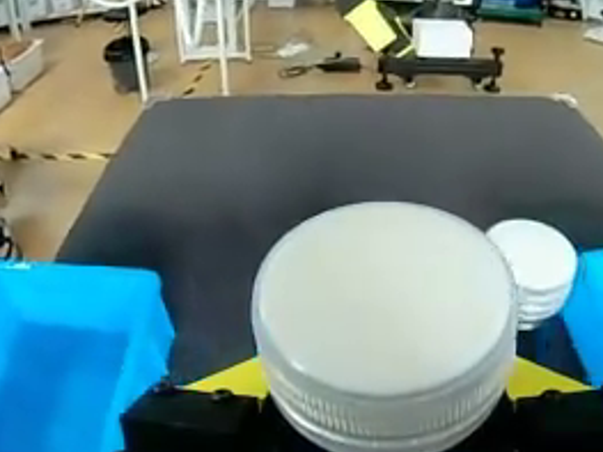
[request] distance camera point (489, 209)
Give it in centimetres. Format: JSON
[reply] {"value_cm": 49.4}
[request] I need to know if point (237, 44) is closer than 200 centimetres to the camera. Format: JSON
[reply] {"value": false}
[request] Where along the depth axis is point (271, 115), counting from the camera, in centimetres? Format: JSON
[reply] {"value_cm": 67.3}
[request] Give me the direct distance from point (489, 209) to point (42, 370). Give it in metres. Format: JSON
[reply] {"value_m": 0.466}
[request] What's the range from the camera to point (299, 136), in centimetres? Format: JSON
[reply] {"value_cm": 62.6}
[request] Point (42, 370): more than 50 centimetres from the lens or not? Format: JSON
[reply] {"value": false}
